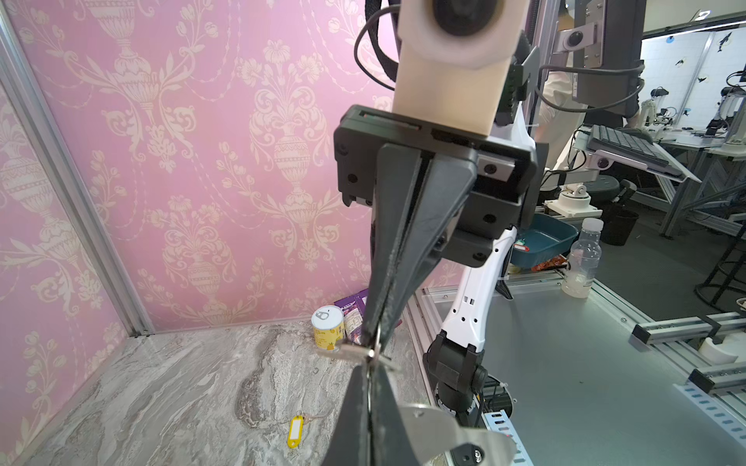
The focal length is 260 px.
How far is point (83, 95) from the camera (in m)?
0.52
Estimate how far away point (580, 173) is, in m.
0.67
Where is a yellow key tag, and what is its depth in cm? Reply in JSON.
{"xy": [296, 424], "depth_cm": 46.9}
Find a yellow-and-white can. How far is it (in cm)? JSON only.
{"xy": [327, 319], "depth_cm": 61.1}
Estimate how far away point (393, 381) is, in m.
0.54
